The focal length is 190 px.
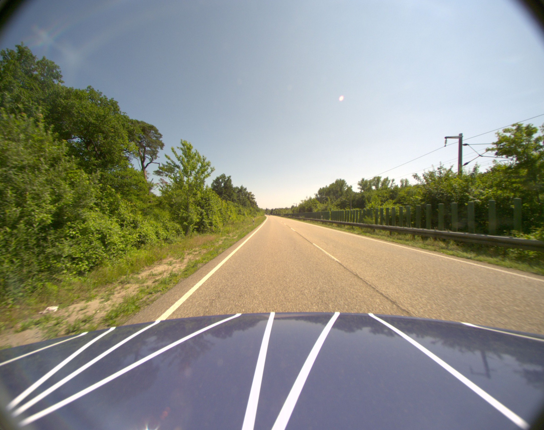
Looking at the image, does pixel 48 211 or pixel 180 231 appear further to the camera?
pixel 180 231

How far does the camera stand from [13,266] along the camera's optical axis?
12.8 feet

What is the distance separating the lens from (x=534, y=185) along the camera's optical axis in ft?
25.8

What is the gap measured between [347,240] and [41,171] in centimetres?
1276

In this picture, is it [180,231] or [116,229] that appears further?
[180,231]

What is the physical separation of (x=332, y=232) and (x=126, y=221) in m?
14.5

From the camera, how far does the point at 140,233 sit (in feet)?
27.1

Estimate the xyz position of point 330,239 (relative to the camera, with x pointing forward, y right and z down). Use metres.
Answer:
(12.61, 3.78, 1.44)

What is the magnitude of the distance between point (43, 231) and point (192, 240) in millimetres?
6574

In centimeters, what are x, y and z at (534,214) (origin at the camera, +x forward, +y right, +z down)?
(766, 1046, -11)

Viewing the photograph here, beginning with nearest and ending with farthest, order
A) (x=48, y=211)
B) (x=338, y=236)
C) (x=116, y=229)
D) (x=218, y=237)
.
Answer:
(x=48, y=211) < (x=116, y=229) < (x=338, y=236) < (x=218, y=237)

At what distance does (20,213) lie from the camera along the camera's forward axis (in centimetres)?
435

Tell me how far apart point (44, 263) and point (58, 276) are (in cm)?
39

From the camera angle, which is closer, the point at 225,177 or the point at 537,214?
the point at 537,214

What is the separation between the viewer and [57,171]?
5.01 meters

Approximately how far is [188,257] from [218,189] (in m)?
63.6

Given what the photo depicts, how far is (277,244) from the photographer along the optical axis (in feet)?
34.9

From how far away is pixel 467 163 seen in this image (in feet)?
63.4

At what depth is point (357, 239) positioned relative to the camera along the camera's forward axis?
12359 mm

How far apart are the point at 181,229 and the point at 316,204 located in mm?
40059

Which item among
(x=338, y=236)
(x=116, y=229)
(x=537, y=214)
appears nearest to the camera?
(x=116, y=229)

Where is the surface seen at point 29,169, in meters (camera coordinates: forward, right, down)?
(4.62, -5.90, -1.14)

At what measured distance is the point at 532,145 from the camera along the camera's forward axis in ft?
23.8
